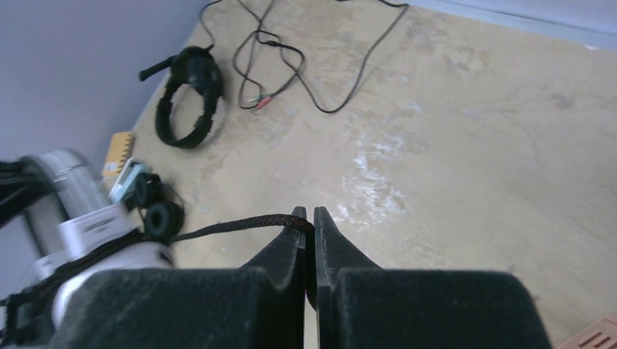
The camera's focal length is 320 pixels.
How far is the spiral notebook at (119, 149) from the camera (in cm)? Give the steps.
Real span ≈ 10.3 cm
Endpoints: (112, 176), (124, 132)
Apparent span = √((124 - 112)² + (176 - 132)²) = 46 px
Distance from the camera = focal length · real span / apparent span = 320 · 10.3 / 46 = 71.7 cm
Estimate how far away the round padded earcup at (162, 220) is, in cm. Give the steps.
Real span ≈ 6.6 cm
Endpoints: (146, 215), (181, 227)
Apparent span = √((181 - 146)² + (227 - 215)²) = 37 px
Distance from the camera = focal length · real span / apparent span = 320 · 6.6 / 37 = 57.1 cm
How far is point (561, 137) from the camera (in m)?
0.341
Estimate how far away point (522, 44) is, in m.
0.384
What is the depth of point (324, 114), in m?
0.491
